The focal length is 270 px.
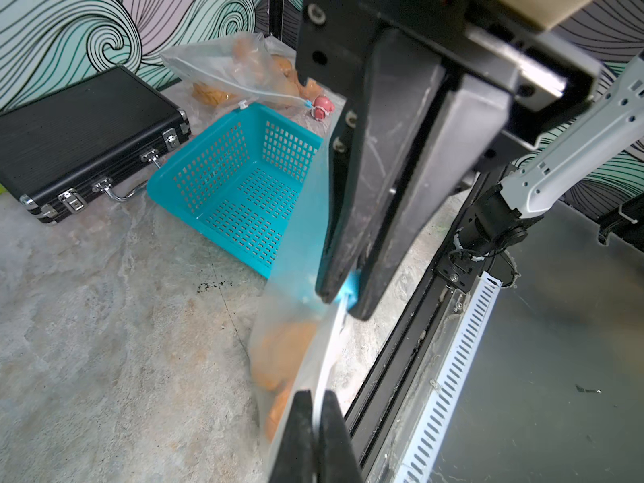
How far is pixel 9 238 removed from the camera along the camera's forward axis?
1.351 feet

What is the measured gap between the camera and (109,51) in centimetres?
53.7

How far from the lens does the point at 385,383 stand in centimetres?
42.2

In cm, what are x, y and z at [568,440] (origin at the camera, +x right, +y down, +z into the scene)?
(38.5, 29.1, 43.1)

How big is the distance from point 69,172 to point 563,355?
888 mm

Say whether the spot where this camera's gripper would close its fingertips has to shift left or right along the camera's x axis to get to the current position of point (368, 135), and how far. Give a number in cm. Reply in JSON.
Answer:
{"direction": "right", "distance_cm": 1.8}

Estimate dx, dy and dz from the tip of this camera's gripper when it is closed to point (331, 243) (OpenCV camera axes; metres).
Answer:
(0.007, -0.051, 0.004)

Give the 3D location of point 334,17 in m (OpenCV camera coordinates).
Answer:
(0.004, -0.068, 0.089)

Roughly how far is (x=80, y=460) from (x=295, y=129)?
21.06 inches

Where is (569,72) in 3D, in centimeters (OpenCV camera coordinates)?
(8.2, -5.2, 9.4)

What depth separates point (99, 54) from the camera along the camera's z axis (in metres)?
0.526

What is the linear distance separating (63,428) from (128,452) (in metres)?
0.087

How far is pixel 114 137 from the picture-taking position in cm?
46.4

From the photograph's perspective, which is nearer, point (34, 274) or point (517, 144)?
point (517, 144)

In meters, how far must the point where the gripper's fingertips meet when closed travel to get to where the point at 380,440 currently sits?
0.371

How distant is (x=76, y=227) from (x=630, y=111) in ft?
2.578

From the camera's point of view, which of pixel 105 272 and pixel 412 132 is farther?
pixel 105 272

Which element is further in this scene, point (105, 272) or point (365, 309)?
point (105, 272)

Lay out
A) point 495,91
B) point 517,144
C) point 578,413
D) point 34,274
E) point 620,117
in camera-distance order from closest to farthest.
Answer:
point 495,91, point 517,144, point 620,117, point 34,274, point 578,413

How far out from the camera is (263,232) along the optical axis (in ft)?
1.648

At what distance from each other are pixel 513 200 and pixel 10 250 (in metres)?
0.785

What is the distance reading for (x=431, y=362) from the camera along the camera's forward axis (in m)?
0.448

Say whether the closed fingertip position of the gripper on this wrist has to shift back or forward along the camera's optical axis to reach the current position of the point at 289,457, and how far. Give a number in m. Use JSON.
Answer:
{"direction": "back", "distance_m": 0.030}

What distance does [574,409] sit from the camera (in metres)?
0.455

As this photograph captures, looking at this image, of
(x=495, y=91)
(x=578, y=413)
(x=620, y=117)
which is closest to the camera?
(x=495, y=91)

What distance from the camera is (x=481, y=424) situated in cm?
41.8

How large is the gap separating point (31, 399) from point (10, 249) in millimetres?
227
